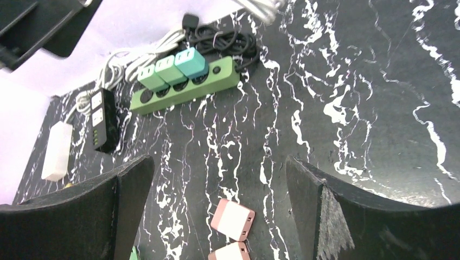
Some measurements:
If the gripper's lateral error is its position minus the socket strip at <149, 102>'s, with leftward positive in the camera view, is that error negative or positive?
negative
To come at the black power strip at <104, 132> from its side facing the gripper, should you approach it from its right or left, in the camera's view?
right
